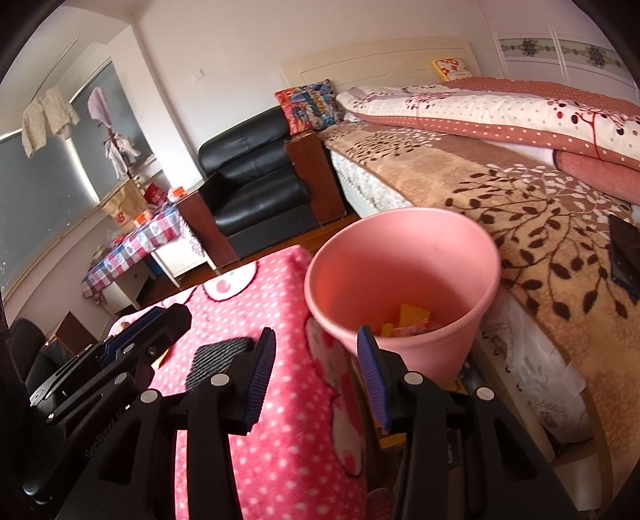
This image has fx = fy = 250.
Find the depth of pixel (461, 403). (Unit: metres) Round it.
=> 0.07 m
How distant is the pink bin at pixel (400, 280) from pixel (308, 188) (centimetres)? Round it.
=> 105 cm
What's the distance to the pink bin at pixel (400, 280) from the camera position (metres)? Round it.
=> 0.39 m
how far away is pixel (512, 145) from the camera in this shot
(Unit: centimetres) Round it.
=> 37 cm
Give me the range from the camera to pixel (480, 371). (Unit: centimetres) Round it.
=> 33 cm
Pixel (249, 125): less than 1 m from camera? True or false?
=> false
